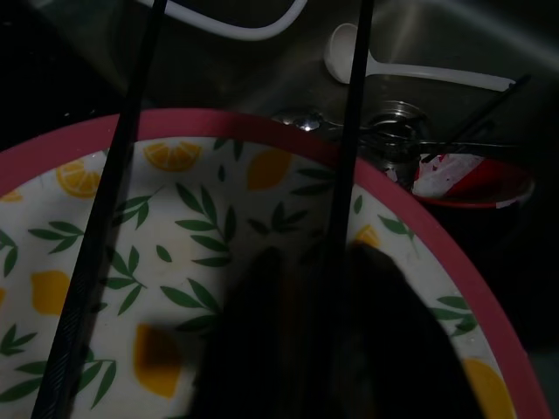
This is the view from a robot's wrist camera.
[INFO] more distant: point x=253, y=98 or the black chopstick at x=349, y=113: point x=253, y=98
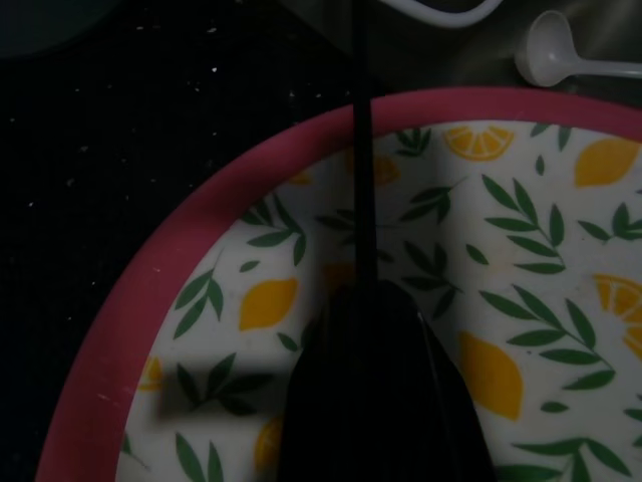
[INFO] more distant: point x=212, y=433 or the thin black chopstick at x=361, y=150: the thin black chopstick at x=361, y=150
